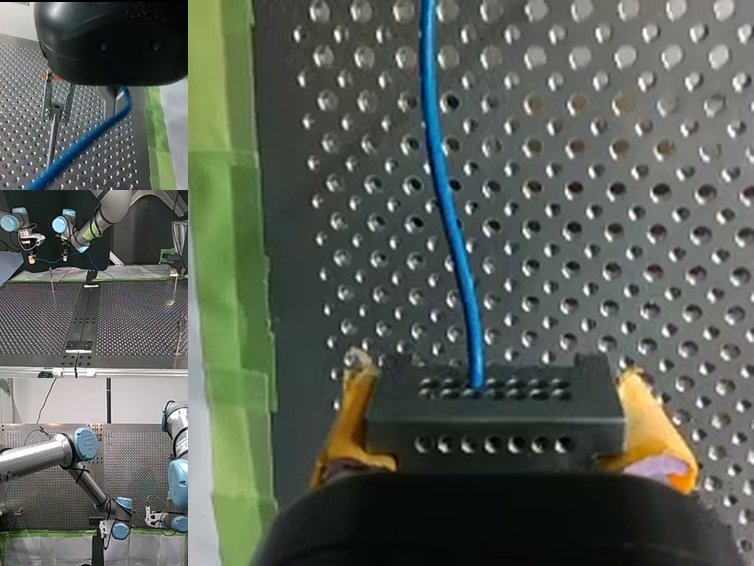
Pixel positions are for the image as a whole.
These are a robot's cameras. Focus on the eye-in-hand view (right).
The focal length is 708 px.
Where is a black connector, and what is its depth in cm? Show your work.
Position in the image: (495, 437)
Edge pixels: (365, 418), (620, 412)
Span in the image = √((620 − 365)² + (418 − 412)²) = 255 px
Actual span ≈ 4.0 cm
Distance from the camera = focal length × actual span / span in the image = 708 × 4.0 / 255 = 11.1 cm
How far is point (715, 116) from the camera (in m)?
0.317
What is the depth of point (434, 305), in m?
0.375
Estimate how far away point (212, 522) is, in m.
0.462
